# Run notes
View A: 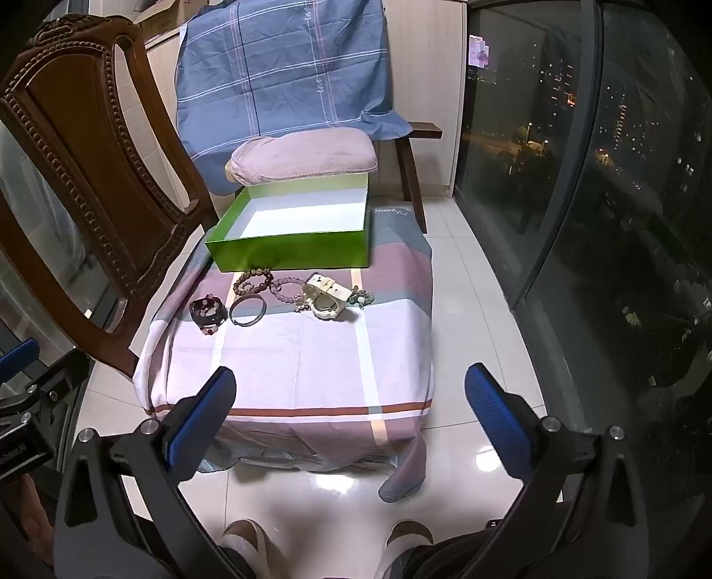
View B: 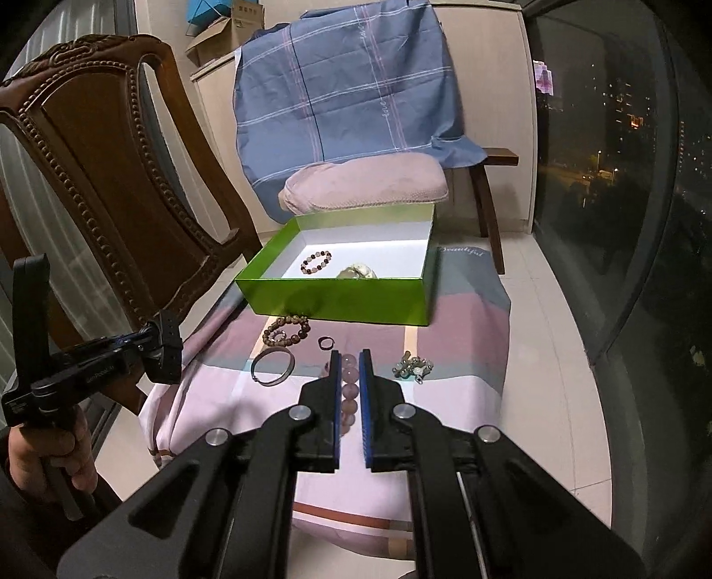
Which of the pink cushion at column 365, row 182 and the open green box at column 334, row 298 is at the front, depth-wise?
open green box
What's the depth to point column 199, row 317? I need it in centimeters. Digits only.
44
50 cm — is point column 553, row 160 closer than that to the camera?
no
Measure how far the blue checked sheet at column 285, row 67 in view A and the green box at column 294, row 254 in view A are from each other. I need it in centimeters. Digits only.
96
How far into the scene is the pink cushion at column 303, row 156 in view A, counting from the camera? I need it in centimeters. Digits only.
61
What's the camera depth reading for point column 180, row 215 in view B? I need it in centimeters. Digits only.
36
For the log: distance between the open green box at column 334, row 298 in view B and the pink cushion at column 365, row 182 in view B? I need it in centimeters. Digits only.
33
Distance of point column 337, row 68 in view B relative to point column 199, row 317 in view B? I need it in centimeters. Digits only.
101
